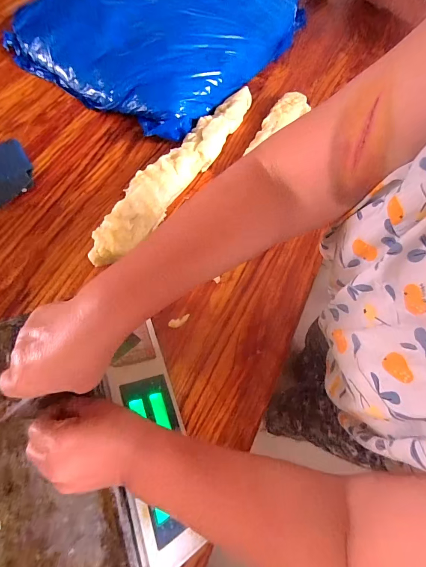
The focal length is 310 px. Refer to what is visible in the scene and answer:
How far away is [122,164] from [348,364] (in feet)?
1.999

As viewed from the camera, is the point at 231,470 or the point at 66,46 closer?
the point at 231,470

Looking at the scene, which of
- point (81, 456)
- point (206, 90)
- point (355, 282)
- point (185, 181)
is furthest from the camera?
point (206, 90)

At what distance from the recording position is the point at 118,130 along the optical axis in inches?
27.58

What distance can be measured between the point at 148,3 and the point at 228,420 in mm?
916

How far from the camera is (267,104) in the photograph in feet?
2.395

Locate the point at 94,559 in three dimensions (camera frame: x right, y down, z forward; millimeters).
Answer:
(-116, 271, 341)

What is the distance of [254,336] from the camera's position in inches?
20.80

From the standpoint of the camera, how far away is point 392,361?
226 mm

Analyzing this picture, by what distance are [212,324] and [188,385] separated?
103 millimetres

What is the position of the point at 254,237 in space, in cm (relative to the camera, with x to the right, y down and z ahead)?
(3.8, -4.3, 27.2)

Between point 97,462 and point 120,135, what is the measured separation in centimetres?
65.1

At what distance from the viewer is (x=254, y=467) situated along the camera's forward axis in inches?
12.11

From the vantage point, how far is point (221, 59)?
2.225ft

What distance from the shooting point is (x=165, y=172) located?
0.590 meters

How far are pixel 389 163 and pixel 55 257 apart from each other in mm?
573

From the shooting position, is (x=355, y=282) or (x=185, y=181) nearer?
(x=355, y=282)

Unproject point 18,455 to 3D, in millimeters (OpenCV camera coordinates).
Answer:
(-216, 190, 378)

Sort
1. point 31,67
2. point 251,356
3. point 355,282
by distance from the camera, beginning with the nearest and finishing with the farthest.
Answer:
point 355,282
point 251,356
point 31,67

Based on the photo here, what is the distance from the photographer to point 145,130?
682 mm

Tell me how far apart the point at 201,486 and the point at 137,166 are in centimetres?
59.3

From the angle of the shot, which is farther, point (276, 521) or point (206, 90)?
point (206, 90)

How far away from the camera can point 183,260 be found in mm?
265
